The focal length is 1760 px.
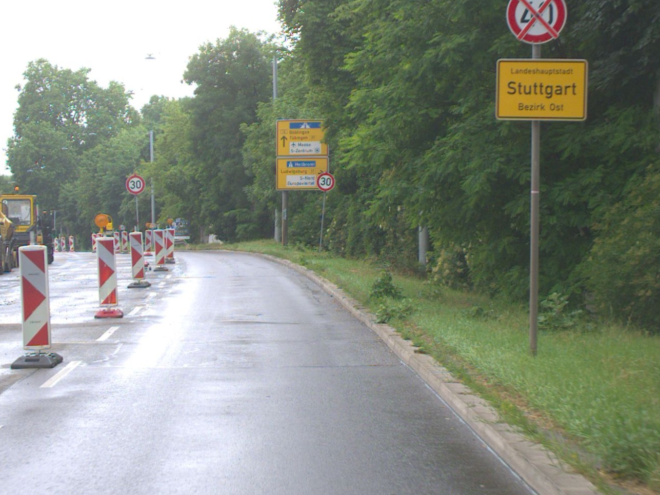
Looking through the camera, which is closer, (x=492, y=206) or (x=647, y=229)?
(x=647, y=229)

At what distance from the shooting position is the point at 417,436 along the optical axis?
12.4m

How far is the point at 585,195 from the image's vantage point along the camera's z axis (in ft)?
92.7

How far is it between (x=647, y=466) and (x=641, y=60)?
18.8 metres

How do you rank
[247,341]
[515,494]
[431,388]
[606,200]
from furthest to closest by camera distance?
1. [606,200]
2. [247,341]
3. [431,388]
4. [515,494]

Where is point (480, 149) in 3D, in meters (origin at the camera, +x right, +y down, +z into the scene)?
(2.48, -1.61, 29.09)

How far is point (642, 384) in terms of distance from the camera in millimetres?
13943

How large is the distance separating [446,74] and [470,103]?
63cm

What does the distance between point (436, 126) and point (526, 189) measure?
2.36 metres

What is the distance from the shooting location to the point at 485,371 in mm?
16130

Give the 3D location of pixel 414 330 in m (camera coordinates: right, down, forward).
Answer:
(1.04, 1.02, 21.75)

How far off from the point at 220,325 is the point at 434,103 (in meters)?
7.26

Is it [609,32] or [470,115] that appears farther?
[470,115]

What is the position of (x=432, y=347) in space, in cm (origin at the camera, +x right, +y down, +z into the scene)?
(111, 107, 1910)

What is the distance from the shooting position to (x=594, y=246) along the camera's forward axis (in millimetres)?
28985

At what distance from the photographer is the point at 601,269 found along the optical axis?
25115 mm

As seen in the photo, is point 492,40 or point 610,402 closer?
point 610,402

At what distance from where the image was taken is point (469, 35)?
28891mm

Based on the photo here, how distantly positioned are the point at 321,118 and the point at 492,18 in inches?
1769

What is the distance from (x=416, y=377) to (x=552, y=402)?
384cm

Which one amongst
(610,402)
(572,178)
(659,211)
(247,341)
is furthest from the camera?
(572,178)

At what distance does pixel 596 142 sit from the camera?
28578mm

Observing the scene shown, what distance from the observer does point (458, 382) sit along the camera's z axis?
1529 centimetres
